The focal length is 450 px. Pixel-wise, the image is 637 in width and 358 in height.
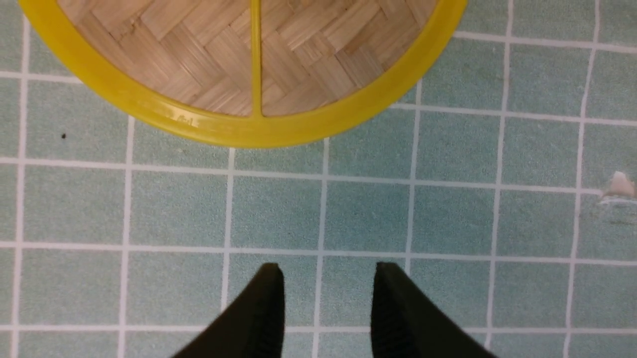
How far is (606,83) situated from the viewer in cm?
25.0

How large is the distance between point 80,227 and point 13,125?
0.182 feet

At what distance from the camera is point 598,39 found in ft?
0.814

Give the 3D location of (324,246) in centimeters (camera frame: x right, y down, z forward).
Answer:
(0.2, 3.2, 23.2)

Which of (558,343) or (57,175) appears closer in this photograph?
(57,175)

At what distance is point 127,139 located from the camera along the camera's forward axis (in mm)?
215

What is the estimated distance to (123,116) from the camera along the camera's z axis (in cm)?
21.4

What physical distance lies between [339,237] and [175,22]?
0.420 feet

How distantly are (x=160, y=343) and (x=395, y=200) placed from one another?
0.138m

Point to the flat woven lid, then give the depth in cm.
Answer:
(208,55), 20.0 cm

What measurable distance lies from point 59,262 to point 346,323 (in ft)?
0.470

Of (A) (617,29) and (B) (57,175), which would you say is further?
(A) (617,29)

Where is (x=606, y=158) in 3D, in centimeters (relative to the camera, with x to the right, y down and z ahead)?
(16.0, -1.4, 25.3)

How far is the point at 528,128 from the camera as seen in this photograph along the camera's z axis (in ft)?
0.806

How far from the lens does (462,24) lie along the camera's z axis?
237 mm

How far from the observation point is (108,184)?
0.703ft

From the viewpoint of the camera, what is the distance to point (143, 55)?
199 mm

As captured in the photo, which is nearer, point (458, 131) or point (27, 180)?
point (27, 180)
